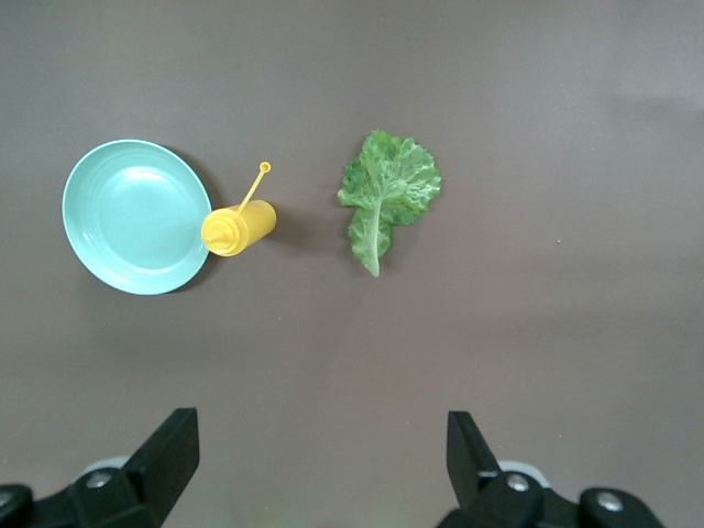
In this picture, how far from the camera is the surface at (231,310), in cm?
Approximately 58.8 centimetres.
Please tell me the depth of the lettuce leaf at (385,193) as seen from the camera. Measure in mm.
Approximately 521 millimetres.
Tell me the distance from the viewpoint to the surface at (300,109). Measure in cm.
Approximately 52.5 centimetres.
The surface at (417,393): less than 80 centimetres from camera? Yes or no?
Yes.
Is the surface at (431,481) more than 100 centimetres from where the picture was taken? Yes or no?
No.
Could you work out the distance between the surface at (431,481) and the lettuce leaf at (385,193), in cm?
Approximately 43.1 centimetres.
